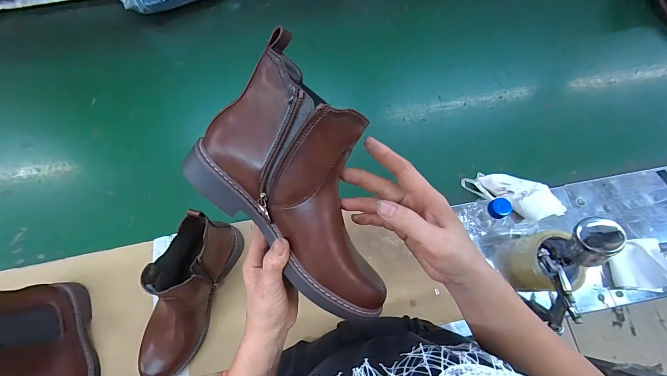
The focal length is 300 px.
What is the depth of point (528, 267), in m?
0.52
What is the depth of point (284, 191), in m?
0.28
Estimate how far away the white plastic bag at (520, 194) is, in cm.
61.5
